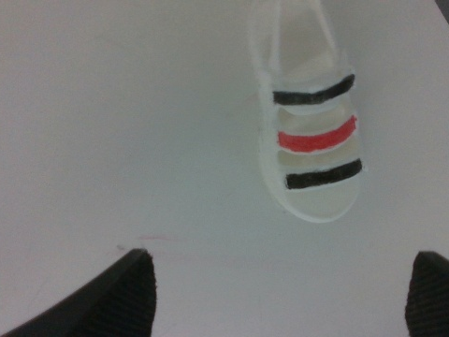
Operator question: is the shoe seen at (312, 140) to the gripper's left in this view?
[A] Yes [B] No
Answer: [B] No
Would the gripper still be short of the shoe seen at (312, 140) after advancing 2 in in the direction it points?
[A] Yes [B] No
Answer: [A] Yes
